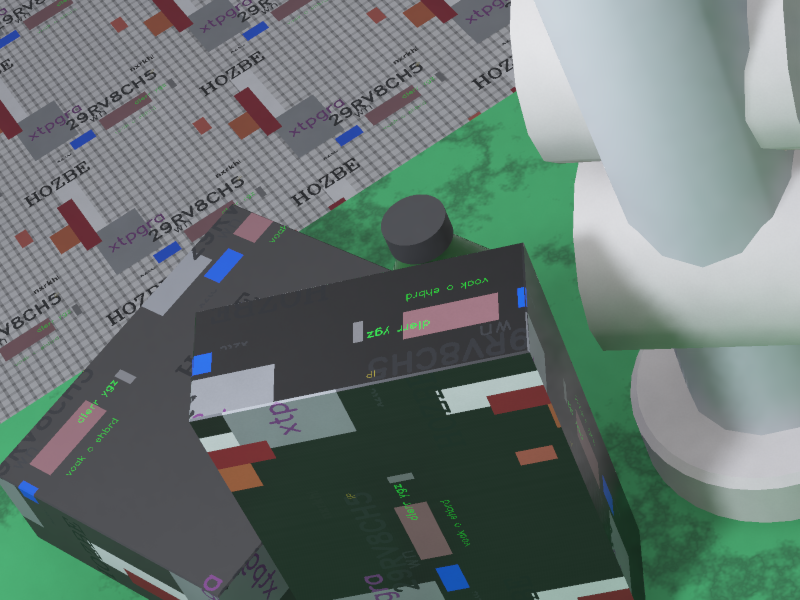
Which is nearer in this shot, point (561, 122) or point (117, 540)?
point (561, 122)

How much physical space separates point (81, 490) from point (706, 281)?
35.2 cm

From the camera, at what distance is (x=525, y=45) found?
3.337 feet

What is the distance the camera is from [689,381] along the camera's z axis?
1162mm

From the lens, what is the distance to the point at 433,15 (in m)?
2.782

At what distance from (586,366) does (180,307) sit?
0.708ft

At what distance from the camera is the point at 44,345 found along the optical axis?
8.631 ft

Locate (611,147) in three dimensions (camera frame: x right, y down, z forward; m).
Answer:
(0.087, -0.063, 1.016)

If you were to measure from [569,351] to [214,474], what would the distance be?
19.9 cm

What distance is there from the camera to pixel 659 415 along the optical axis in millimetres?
1187

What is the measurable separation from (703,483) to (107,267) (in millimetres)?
1592

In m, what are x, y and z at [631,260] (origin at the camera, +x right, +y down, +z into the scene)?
(0.101, -0.017, 1.077)

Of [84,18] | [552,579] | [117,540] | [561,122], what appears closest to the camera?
[561,122]

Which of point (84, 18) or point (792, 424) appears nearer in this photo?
point (792, 424)

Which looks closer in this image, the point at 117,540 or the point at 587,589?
the point at 587,589

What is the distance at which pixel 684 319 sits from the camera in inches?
42.68

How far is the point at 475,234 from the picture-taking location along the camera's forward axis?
53.12 inches

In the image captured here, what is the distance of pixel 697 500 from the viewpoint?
1.178 meters

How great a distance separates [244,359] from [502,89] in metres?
1.662

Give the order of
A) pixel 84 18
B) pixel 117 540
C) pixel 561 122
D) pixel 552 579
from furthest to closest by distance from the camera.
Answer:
1. pixel 84 18
2. pixel 117 540
3. pixel 552 579
4. pixel 561 122

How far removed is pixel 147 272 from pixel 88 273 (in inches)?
2.85

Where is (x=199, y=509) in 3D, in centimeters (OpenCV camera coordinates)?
(-9.8, 10.2, 120.2)

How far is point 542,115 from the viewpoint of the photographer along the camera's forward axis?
102.8 centimetres
